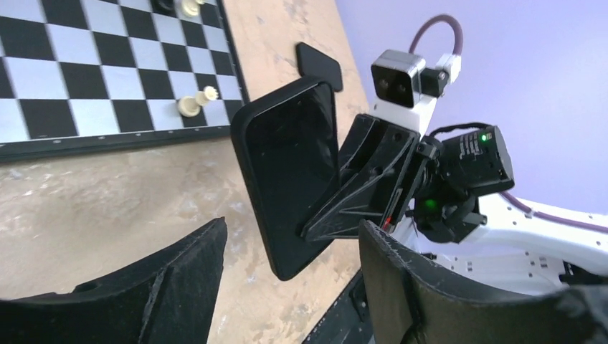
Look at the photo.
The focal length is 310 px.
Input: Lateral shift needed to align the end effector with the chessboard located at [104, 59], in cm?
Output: Left 20.0 centimetres.
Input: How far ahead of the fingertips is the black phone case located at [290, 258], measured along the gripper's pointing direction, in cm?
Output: 2.6 centimetres.
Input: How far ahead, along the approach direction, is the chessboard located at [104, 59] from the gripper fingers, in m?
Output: 0.215 metres.
